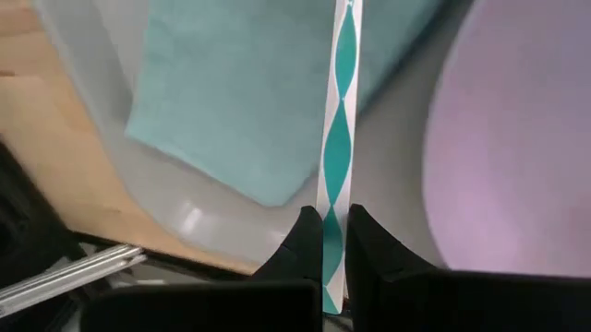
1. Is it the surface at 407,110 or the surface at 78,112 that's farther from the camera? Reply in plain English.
Between the surface at 407,110 and the surface at 78,112, the object deeper in the scene is the surface at 78,112.
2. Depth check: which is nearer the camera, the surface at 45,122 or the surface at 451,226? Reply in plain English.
Depth-wise, of the surface at 45,122 and the surface at 451,226, the nearer is the surface at 451,226.
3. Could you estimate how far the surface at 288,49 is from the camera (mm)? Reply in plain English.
The distance from the camera to the surface at 288,49 comes out to 137 millimeters.
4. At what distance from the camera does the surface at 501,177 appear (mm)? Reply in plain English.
The distance from the camera to the surface at 501,177 comes out to 126 millimeters.
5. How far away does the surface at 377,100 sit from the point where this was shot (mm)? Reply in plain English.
As far as I can tell, the surface at 377,100 is 137 millimeters from the camera.
